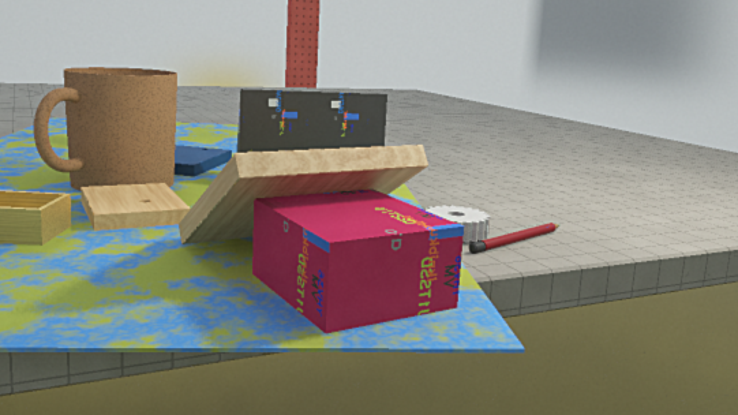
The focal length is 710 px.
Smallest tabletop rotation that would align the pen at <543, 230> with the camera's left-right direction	43°
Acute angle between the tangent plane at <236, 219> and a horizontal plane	33°
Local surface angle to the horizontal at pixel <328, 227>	0°
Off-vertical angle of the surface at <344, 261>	0°
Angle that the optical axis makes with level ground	14°
